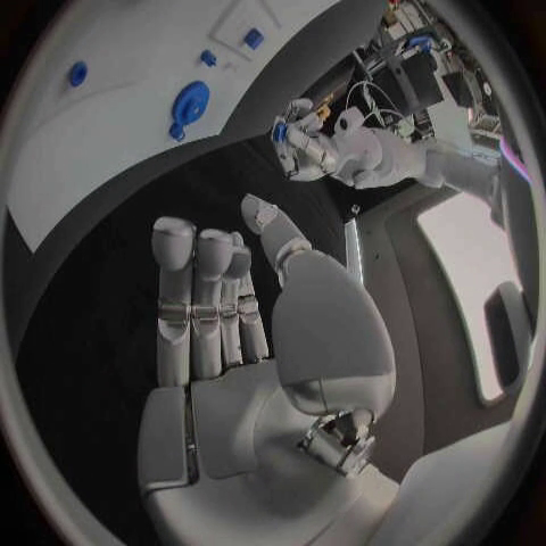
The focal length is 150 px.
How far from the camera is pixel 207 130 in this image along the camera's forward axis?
0.253m

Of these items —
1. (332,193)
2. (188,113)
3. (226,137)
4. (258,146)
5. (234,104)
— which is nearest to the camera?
(188,113)

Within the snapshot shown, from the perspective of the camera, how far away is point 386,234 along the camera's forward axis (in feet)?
6.843

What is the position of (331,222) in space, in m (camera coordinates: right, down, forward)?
(1.048, -0.682, 2.389)

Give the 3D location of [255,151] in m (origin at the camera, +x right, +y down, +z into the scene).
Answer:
(-0.124, -0.911, 1.268)

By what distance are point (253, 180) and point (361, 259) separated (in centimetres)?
205.2

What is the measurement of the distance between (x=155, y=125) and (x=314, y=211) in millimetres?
2010

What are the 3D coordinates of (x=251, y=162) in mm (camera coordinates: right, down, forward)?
(-143, -764, 1185)

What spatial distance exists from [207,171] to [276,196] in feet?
2.255

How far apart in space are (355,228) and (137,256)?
3.309 meters

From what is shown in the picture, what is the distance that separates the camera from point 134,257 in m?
0.442

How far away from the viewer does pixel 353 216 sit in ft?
10.124

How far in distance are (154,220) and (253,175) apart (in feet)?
2.776

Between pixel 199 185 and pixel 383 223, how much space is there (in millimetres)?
2873

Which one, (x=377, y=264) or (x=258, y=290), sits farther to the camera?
(x=377, y=264)

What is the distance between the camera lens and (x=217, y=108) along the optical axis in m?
0.219

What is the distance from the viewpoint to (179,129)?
167 mm

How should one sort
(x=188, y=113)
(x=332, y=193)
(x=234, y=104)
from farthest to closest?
(x=332, y=193) → (x=234, y=104) → (x=188, y=113)

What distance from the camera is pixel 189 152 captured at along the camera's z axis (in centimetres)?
27.5

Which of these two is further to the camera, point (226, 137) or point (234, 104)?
point (226, 137)

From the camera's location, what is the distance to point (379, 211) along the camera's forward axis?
2466 millimetres

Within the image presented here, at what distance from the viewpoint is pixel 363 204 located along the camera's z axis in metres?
2.868

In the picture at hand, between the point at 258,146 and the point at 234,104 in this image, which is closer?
the point at 234,104
